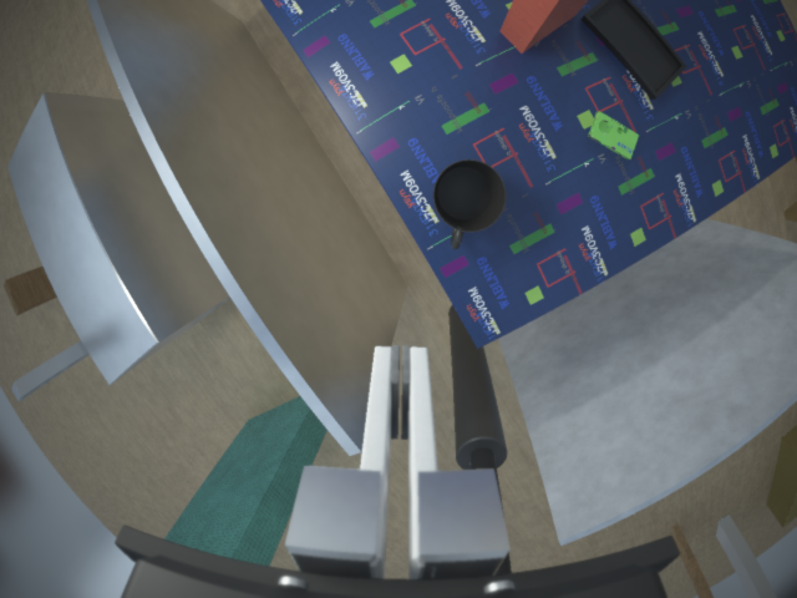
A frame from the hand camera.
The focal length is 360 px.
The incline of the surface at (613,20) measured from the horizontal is 0°.
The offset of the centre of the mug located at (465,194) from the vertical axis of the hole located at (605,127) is 22 cm.
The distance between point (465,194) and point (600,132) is 21 cm.
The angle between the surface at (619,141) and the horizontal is 0°.
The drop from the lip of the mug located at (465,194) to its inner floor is 8 cm.
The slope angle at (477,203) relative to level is 0°.
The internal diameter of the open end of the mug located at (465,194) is 8 cm.
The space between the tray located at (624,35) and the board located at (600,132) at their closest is 7 cm.
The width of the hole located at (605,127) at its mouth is 2 cm.
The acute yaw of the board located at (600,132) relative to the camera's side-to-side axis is 20°.
